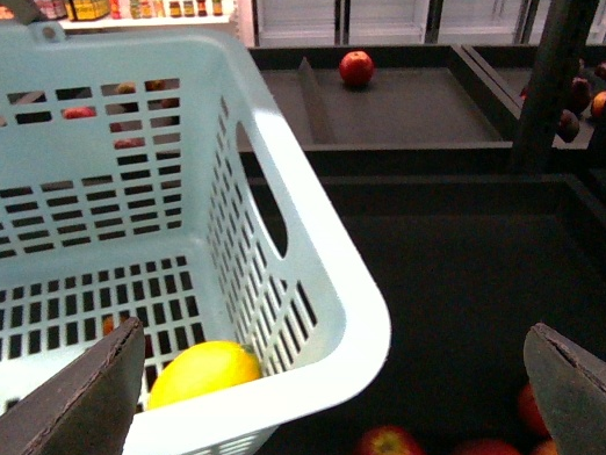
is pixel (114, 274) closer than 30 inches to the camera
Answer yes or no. yes
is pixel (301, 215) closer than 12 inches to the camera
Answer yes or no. yes
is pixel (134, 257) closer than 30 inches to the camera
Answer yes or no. yes
